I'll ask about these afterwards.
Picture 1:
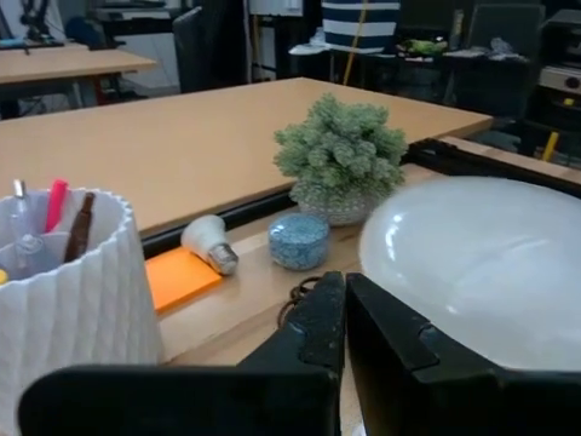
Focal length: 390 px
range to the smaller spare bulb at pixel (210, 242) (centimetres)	39.3
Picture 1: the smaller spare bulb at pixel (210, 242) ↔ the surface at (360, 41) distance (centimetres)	217.7
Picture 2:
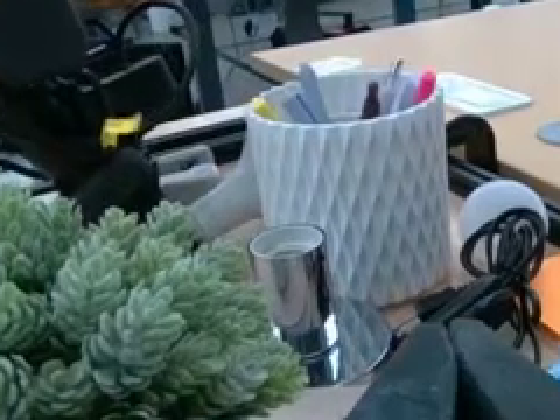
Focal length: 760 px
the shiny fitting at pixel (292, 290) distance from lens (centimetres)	37.6
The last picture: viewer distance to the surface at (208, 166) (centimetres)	67.6
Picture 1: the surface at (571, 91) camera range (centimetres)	18.4
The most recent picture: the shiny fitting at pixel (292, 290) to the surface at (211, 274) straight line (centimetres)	11.3
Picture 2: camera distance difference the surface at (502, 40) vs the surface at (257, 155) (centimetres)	66.6
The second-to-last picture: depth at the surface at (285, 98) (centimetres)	110.4
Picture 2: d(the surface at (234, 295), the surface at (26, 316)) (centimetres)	6.9
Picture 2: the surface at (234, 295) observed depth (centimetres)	27.1
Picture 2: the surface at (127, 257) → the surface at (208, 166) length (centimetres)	41.1
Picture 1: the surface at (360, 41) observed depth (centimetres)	224.6
